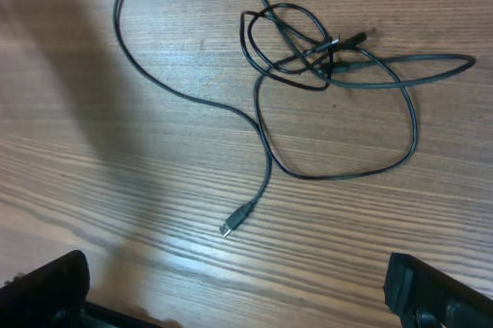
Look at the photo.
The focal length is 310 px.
Seen from the camera, the loose plug at column 238, row 217 lies at a depth of 0.338 m.
The lateral move that lines the hand up with the loose plug at column 238, row 217 is 0.006 m left.
